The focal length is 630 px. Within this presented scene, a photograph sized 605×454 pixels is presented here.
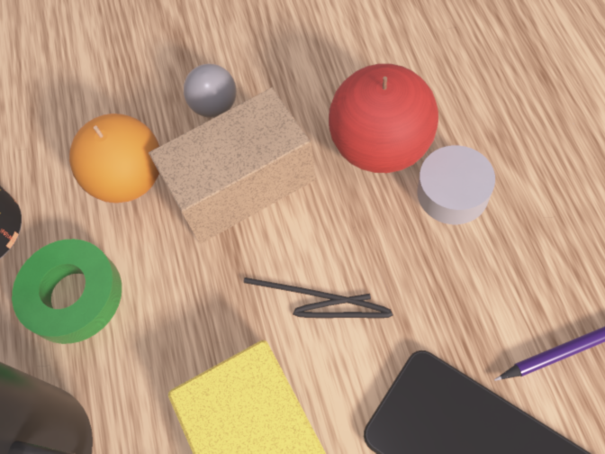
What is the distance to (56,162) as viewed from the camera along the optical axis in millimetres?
483

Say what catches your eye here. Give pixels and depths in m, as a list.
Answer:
- cap [456,185]: 0.420 m
- ball [210,90]: 0.455 m

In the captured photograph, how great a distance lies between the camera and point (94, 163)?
1.362ft

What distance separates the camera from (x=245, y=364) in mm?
371

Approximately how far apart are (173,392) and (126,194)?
0.467 feet

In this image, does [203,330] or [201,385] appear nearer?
[201,385]

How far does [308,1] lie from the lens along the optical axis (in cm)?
53.0

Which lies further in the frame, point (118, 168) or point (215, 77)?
point (215, 77)

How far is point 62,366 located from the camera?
1.358ft

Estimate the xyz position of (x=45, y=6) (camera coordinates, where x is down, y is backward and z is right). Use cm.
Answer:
(-19.5, -55.4, -22.7)

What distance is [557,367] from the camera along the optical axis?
388 millimetres

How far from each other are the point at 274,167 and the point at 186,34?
185 millimetres

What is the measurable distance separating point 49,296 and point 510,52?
0.387 m

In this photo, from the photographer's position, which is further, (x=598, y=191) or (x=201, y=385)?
(x=598, y=191)

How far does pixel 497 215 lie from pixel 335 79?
16.4cm

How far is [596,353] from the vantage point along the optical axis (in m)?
0.390

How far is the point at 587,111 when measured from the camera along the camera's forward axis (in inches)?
18.21

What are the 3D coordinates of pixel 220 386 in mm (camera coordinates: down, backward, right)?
(93, -367, -48)
